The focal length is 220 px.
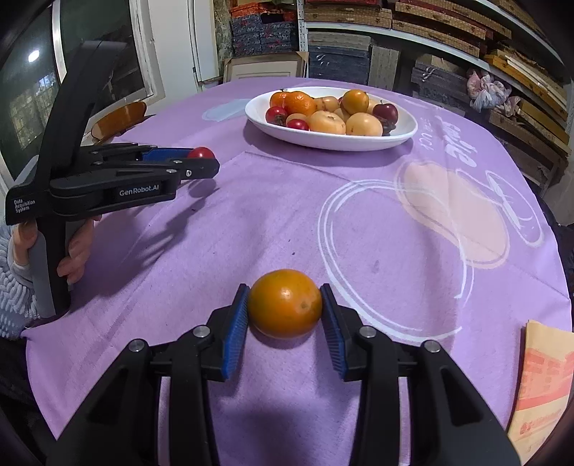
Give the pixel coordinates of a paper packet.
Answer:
(541,387)

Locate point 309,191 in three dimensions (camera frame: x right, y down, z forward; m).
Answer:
(0.024, -0.041, 0.200)

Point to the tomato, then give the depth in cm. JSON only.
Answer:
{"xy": [201, 152], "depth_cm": 18.2}

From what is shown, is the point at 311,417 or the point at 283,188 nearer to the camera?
the point at 311,417

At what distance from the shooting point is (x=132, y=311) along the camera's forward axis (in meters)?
0.13

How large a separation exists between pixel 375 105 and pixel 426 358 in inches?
13.34

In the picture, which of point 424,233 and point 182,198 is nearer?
point 424,233

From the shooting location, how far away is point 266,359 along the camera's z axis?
111 millimetres

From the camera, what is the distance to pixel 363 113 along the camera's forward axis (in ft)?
0.73

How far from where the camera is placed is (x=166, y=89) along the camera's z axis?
106.1 centimetres

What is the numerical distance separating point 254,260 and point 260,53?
1.71 metres

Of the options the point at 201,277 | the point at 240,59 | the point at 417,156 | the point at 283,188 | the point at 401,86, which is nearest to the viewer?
the point at 201,277

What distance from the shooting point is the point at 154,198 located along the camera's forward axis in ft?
0.38

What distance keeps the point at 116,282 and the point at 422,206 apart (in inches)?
11.29

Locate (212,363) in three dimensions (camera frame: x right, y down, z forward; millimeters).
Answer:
(-24, 44, 64)

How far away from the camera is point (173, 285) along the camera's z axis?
0.14 meters

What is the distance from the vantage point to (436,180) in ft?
0.69

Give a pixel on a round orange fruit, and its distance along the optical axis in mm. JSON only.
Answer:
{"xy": [285, 305], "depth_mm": 101}

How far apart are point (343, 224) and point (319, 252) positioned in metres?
0.03

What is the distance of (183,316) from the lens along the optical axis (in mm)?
129
